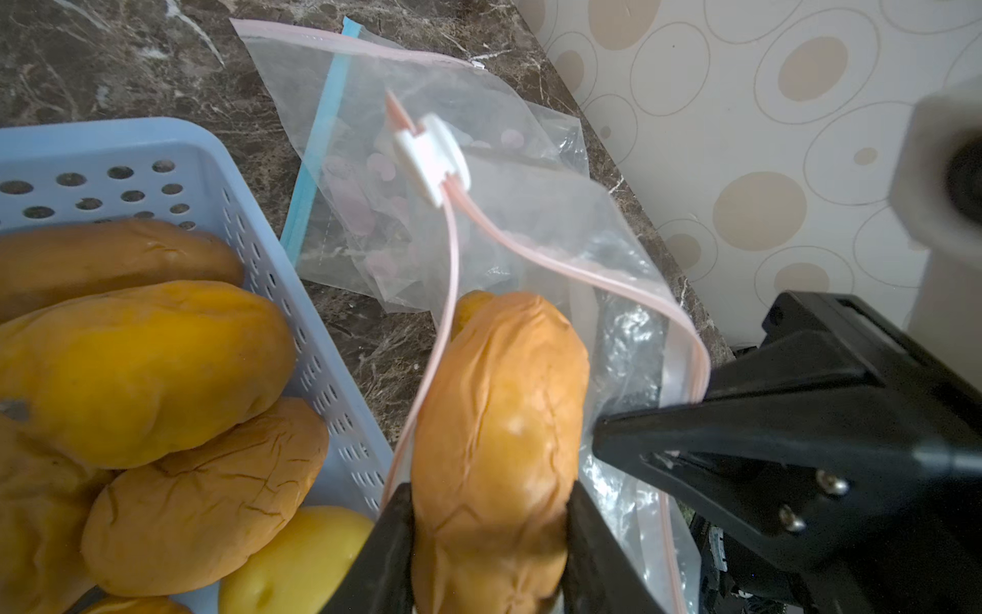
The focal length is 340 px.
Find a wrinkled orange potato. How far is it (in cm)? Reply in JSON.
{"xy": [494, 425], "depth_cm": 7.7}
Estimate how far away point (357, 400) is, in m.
0.153
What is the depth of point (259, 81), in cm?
26.7
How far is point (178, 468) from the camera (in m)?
0.133
